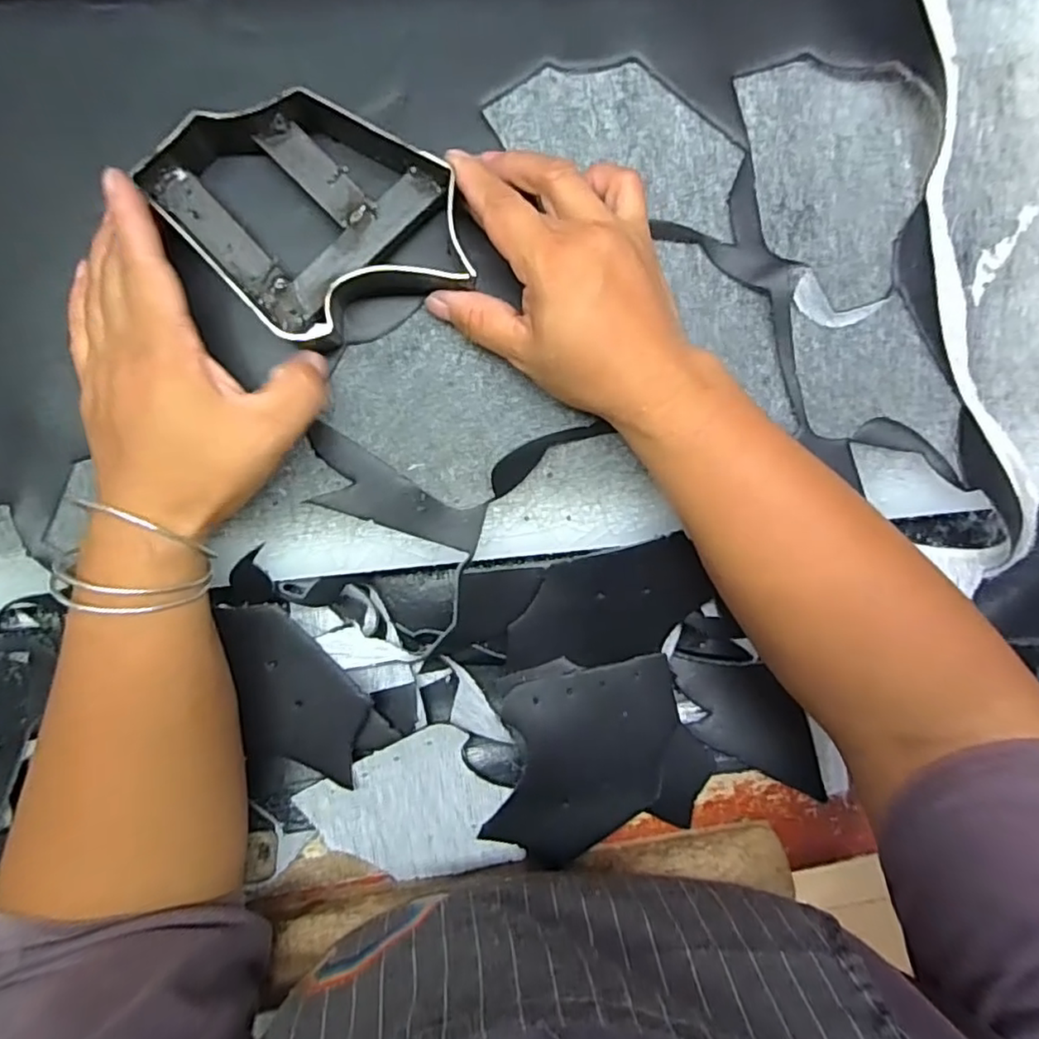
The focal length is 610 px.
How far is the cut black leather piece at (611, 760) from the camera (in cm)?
35.4
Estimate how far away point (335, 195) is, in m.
0.276
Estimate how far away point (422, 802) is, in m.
0.338
